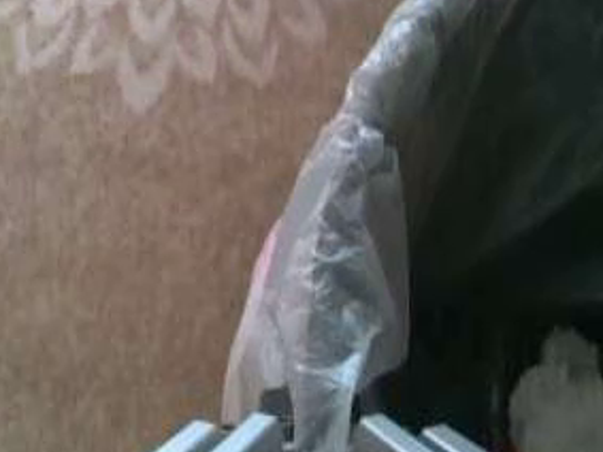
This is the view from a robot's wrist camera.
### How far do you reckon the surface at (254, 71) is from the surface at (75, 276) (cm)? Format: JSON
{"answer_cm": 18.7}

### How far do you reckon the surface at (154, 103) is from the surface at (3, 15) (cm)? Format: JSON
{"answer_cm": 14.9}

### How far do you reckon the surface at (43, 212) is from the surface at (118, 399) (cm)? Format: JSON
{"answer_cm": 12.6}

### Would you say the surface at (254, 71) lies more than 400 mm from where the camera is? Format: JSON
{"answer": true}

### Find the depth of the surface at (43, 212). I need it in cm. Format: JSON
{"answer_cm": 51.5}

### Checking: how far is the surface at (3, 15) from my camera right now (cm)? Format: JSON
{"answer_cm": 57.1}

